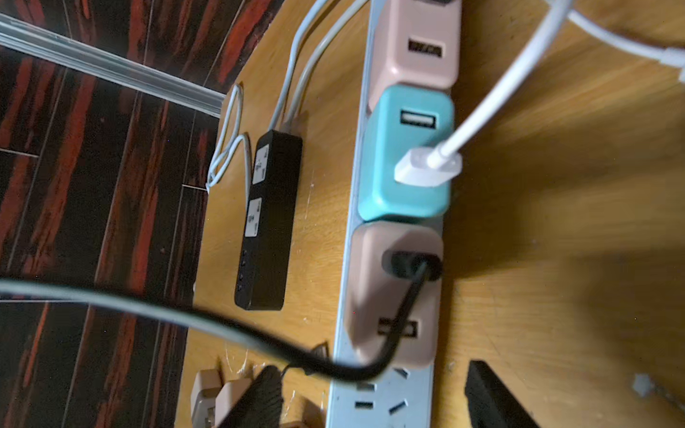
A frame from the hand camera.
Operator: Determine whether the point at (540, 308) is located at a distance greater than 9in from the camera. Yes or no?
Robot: no
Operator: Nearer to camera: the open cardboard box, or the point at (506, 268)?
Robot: no open cardboard box visible
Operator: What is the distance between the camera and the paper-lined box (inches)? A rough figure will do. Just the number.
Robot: no paper-lined box in this image
